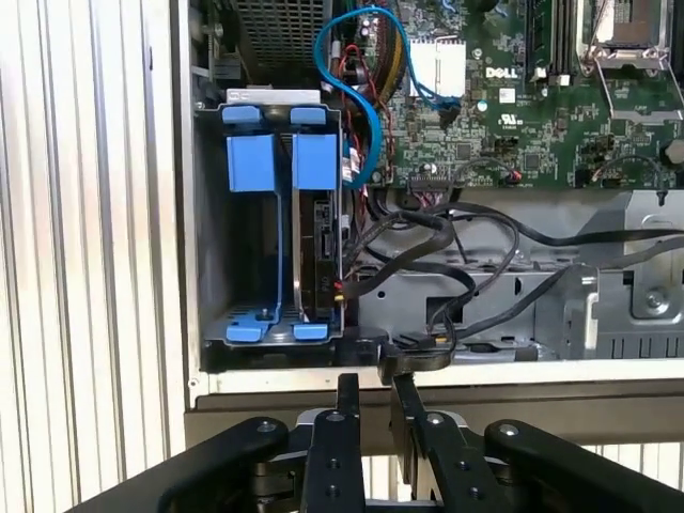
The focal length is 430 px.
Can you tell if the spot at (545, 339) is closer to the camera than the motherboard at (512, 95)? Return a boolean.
True
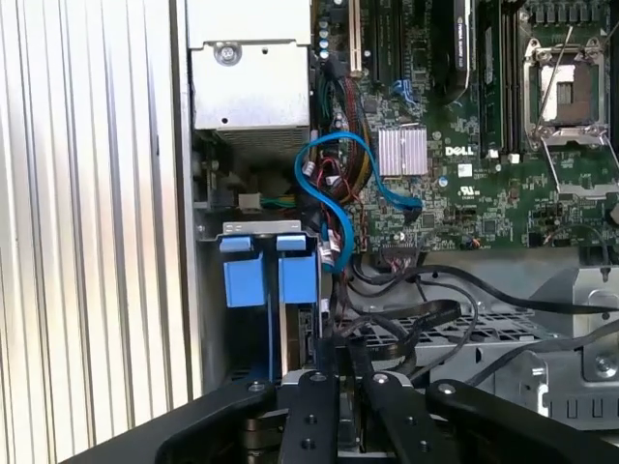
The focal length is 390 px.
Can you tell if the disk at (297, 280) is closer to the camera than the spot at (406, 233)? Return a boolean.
True
